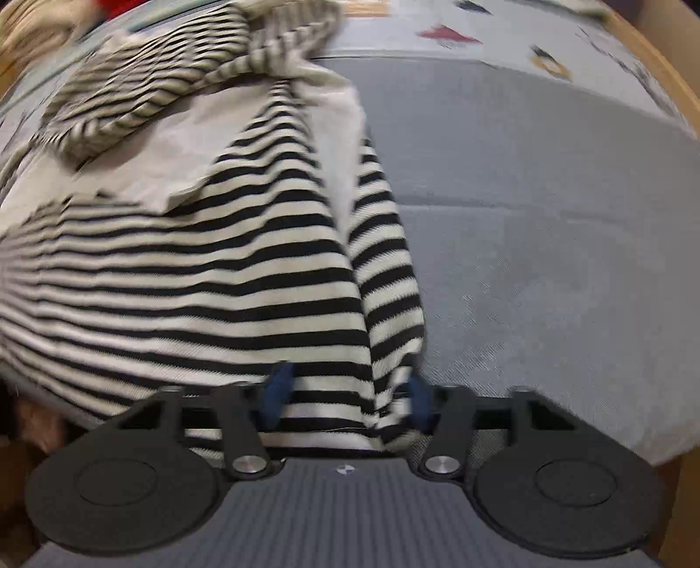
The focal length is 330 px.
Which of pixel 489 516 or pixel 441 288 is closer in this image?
pixel 489 516

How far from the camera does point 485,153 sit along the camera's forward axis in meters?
0.243

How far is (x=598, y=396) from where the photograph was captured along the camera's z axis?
0.558 feet

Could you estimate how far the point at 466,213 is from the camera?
22.3 centimetres

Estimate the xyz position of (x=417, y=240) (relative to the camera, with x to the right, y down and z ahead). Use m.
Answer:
(0.043, -0.036, 0.213)

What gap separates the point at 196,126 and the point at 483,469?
32.4 centimetres

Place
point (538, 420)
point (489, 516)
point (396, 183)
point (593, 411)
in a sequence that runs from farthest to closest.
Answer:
point (396, 183) → point (593, 411) → point (538, 420) → point (489, 516)

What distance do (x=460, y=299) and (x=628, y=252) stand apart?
7.13 inches

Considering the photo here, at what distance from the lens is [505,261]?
0.210 meters

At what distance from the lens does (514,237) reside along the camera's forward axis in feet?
0.712

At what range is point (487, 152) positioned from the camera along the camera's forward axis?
24.4 cm

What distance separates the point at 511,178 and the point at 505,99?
0.370ft

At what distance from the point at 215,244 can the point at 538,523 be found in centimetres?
21.6

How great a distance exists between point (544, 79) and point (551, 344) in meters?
0.330

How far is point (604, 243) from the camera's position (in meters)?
0.215

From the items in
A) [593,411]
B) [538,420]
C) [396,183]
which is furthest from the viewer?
[396,183]

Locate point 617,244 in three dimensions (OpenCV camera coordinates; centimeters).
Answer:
(23.1, -4.4, 21.4)

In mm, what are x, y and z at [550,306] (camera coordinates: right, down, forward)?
(137, 7, 198)

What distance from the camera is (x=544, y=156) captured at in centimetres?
24.4

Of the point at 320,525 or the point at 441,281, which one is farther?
the point at 441,281

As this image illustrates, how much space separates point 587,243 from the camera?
215 mm

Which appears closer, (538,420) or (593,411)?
(538,420)

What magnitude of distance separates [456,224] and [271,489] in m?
0.209
